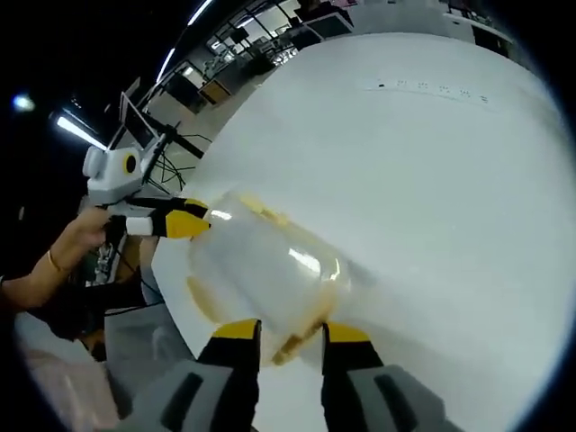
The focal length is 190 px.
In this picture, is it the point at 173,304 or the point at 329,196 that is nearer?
the point at 329,196

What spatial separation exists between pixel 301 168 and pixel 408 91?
25.3cm

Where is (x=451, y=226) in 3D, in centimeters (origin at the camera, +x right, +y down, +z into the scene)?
(15.9, -0.4, 13.6)

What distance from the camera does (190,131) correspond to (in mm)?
4067

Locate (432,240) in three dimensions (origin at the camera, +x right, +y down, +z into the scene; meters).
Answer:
(0.137, 0.010, 0.144)

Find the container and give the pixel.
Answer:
(260, 270)

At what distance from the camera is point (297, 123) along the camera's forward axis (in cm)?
32.6

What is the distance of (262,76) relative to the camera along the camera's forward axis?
10.316ft

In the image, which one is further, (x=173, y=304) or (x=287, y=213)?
(x=173, y=304)

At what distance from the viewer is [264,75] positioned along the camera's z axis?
311.0 cm

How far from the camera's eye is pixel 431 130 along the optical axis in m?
0.175

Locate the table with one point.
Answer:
(432, 181)

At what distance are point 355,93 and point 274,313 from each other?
0.392 metres

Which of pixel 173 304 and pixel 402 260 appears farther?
pixel 173 304

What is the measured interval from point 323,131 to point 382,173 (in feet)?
0.444

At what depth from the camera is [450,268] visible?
12.5 cm

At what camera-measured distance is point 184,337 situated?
277mm

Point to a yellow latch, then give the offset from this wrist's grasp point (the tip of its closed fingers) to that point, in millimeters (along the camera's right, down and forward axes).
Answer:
[290, 346], offset (-11, 63, 39)

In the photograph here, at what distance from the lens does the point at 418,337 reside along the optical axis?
0.120 m

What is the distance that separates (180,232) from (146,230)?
4.1cm
